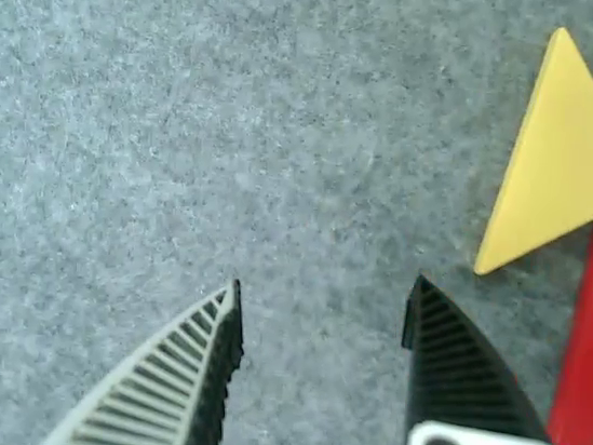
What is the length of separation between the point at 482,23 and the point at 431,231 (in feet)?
0.277

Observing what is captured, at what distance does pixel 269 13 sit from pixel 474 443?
0.605 ft

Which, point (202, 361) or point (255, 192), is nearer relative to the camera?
point (202, 361)

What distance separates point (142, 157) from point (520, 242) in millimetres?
158

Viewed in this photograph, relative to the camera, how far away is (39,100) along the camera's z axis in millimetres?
218

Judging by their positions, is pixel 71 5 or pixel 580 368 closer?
pixel 580 368

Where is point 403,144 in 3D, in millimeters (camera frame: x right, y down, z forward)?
(43, -32, 199)

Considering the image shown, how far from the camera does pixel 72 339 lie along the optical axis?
0.698 feet

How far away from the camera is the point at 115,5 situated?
0.706ft

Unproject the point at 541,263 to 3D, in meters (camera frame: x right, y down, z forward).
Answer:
(0.095, 0.016, 0.191)

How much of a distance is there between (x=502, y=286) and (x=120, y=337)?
160 mm

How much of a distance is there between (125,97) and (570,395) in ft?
0.715

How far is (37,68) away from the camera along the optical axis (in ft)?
0.717

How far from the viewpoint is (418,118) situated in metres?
0.198

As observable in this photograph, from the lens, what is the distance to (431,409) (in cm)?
8.5

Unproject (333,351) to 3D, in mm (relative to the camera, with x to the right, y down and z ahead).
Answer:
(15, 53, 199)

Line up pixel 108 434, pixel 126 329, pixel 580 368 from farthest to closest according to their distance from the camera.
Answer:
1. pixel 126 329
2. pixel 580 368
3. pixel 108 434

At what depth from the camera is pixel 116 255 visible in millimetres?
212

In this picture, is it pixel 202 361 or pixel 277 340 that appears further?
pixel 277 340

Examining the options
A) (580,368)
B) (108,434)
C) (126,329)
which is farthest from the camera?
(126,329)

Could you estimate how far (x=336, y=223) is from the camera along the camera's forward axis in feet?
0.659

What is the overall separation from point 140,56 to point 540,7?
164 millimetres

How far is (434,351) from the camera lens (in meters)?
0.100
